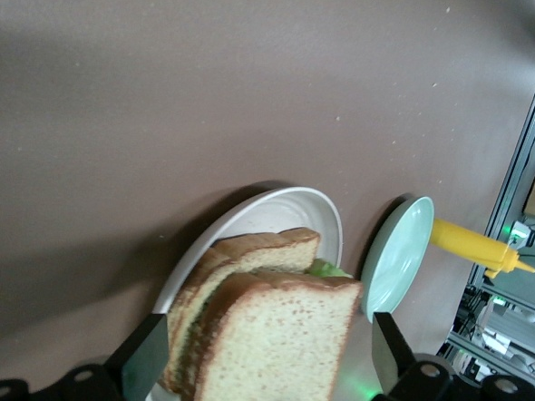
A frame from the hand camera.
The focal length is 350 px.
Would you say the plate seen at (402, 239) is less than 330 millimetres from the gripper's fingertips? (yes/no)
No.
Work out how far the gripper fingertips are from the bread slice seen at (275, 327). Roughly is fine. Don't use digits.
Sixty-four millimetres.
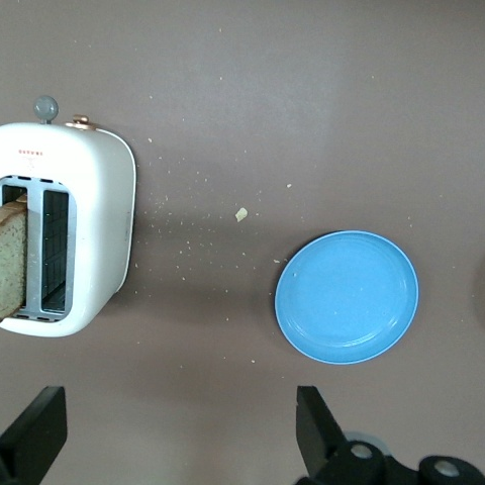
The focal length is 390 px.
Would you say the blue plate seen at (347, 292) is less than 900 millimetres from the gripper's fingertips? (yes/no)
Yes.
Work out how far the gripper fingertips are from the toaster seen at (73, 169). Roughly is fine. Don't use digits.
Two hundred seventy-five millimetres.
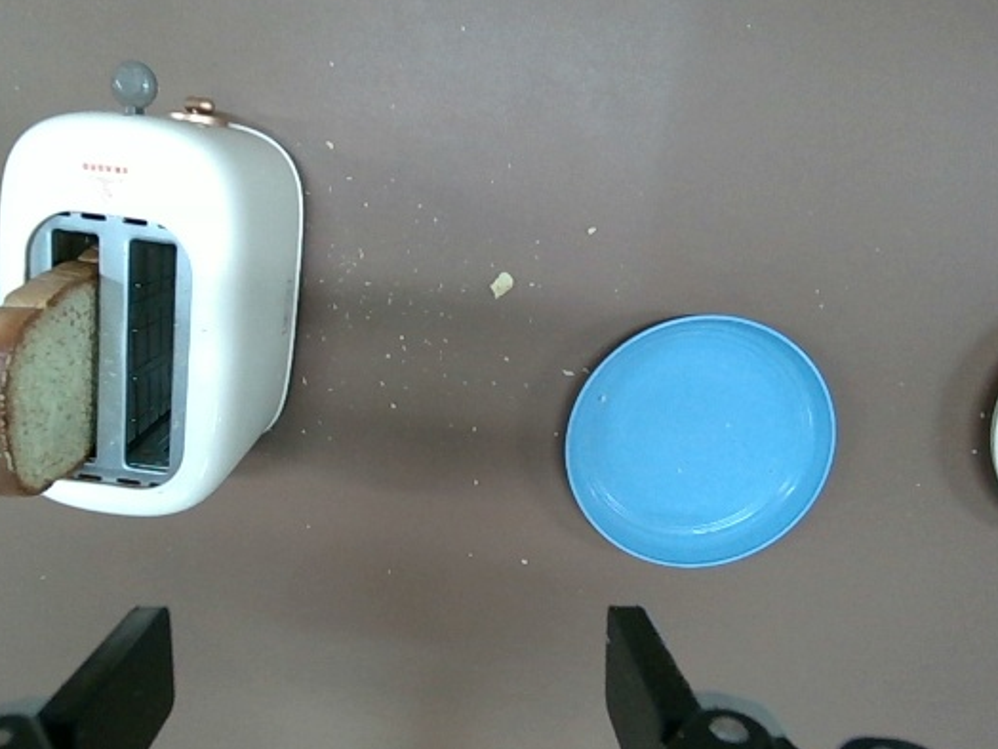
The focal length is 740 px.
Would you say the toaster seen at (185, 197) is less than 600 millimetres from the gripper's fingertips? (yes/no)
Yes.
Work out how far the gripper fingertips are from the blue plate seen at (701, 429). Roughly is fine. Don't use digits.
Four hundred forty-five millimetres.
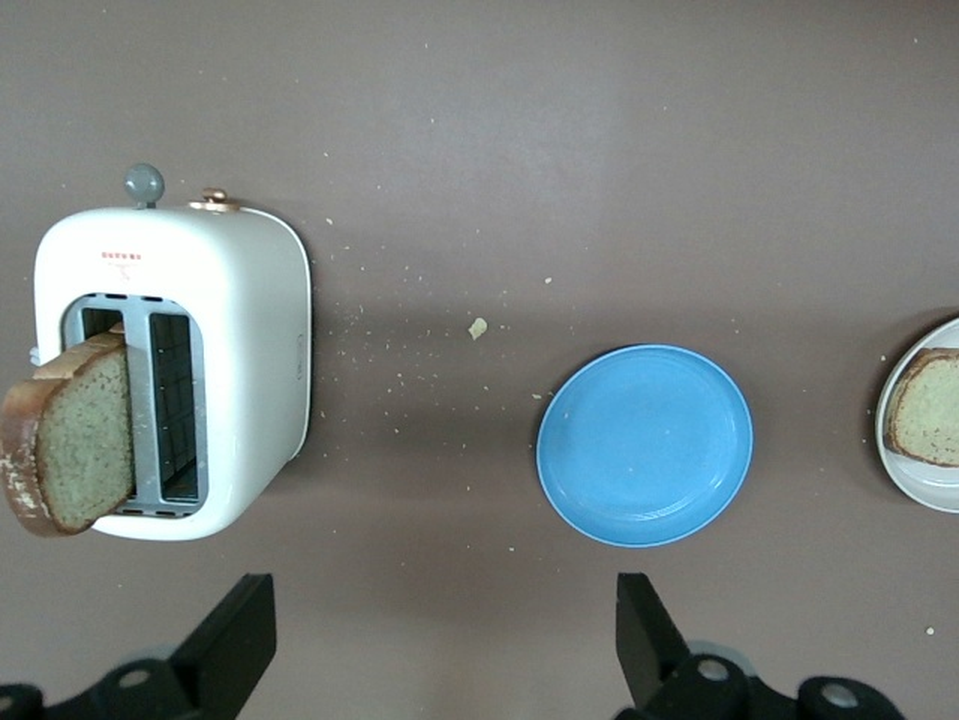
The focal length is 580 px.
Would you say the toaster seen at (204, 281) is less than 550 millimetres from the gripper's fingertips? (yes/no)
Yes.
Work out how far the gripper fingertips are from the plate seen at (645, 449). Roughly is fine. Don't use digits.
Four hundred fifteen millimetres.
